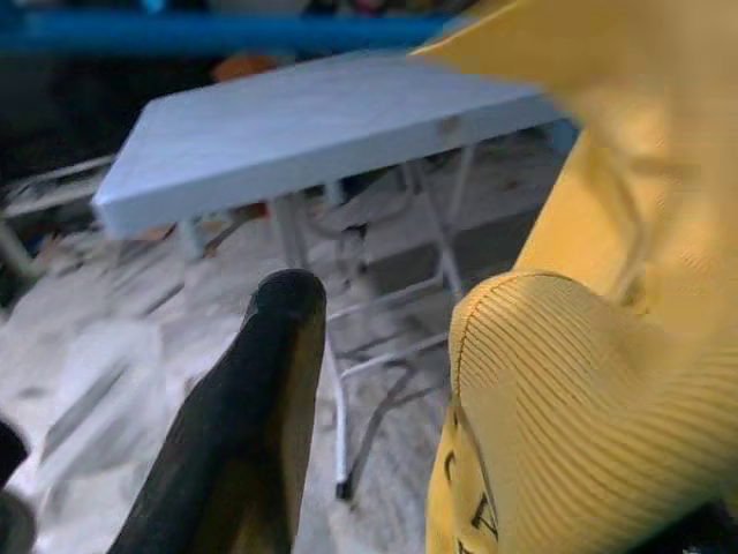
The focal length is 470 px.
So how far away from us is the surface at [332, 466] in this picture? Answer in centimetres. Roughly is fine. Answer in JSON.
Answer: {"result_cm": 95}
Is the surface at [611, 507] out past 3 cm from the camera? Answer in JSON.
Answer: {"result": true}
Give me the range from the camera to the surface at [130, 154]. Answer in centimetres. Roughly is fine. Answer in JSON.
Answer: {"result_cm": 62}
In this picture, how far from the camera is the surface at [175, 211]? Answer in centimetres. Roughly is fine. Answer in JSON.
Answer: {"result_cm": 49}
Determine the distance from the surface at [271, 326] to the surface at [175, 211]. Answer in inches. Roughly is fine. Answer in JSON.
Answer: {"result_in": 18}
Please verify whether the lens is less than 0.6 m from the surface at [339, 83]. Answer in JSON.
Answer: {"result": false}
